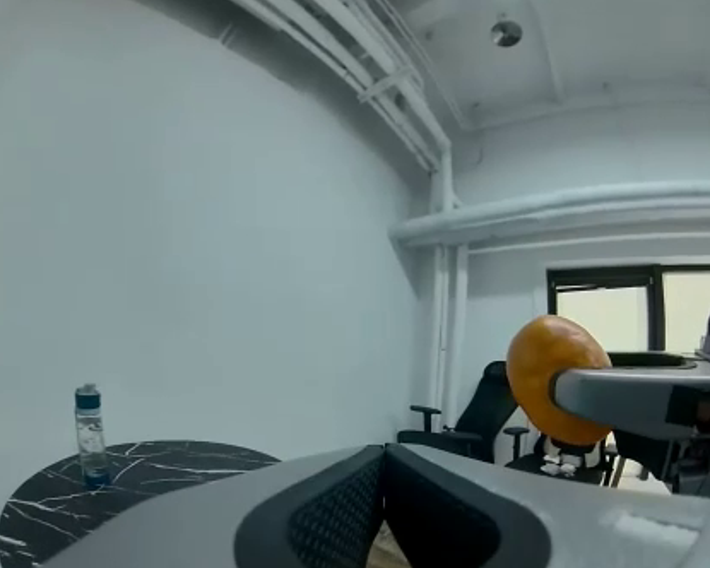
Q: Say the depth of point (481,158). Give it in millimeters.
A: Its depth is about 2066 millimeters.
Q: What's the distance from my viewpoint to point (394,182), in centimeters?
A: 225.0 centimeters from the camera.
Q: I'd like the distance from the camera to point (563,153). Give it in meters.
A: The depth is 1.636 meters.
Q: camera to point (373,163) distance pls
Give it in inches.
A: The camera is 80.9 inches from point (373,163).
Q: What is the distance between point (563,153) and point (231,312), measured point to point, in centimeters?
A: Best guess: 259.9 centimeters.
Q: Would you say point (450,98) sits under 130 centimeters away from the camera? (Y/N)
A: N
